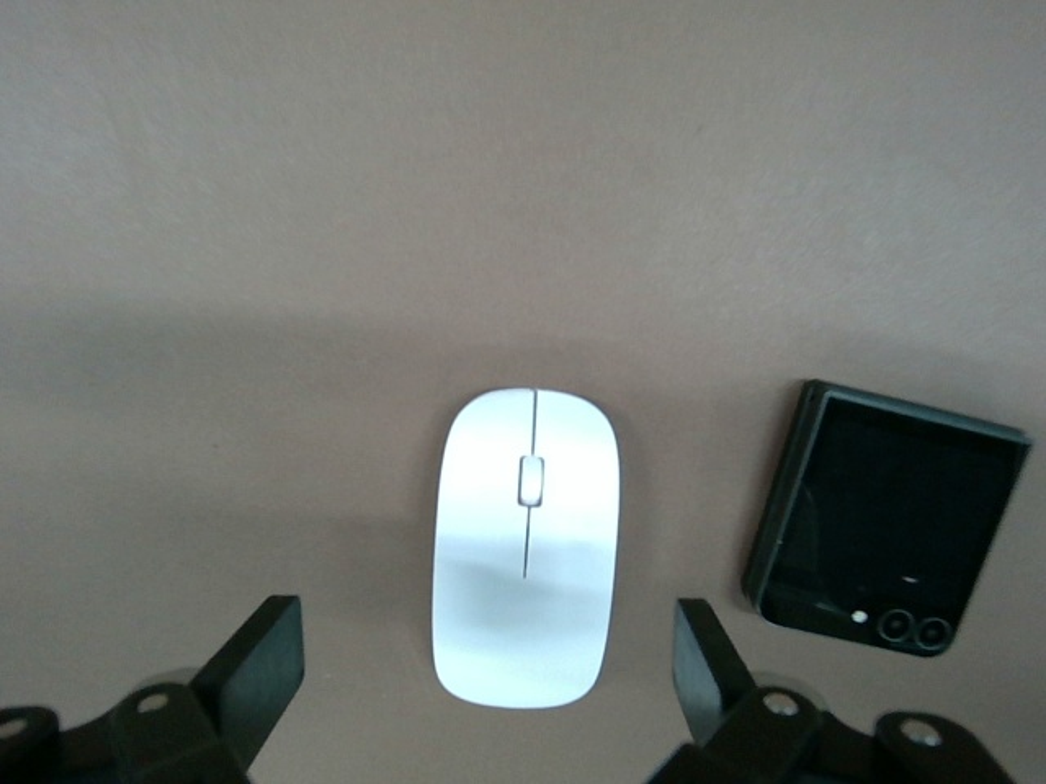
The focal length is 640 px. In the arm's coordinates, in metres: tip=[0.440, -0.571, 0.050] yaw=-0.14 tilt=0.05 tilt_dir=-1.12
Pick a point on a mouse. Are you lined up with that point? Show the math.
Mouse: at (528, 502)
Where the gripper would land: (491, 587)
Offset right in the image ≈ 0.011 m
Offset up in the image ≈ 0.027 m
Image right, in the arm's axes = (cos(yaw), sin(yaw)) = (cos(-0.14), sin(-0.14)) = (0.990, -0.140)
Image up, in the arm's axes = (-sin(yaw), cos(yaw)) = (0.140, 0.990)
Move = offset right * image right + offset up * image up = 0.011 * (0.990, -0.140) + 0.027 * (0.140, 0.990) = (0.015, 0.025) m
Goal = tip + move = (0.440, -0.571) + (0.015, 0.025) = (0.455, -0.546) m
Length of the move = sqrt(0.015^2 + 0.025^2) = 0.029 m
Lined up (within 0.02 m)? 0.029 >= 0.02, so no
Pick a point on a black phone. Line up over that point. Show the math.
Black phone: at (891, 489)
Where the gripper would land: (491, 587)
Offset right in the image ≈ 0.130 m
Offset up in the image ≈ 0.025 m
Image right, in the arm's axes = (cos(yaw), sin(yaw)) = (cos(-0.14), sin(-0.14)) = (0.990, -0.140)
Image up, in the arm's axes = (-sin(yaw), cos(yaw)) = (0.140, 0.990)
Move = offset right * image right + offset up * image up = 0.130 * (0.990, -0.140) + 0.025 * (0.140, 0.990) = (0.132, 0.007) m
Goal = tip + move = (0.440, -0.571) + (0.132, 0.007) = (0.572, -0.564) m
Length of the move = sqrt(0.132^2 + 0.007^2) = 0.132 m
Lined up to begin with (within 0.02 m)? 0.132 >= 0.02, so no
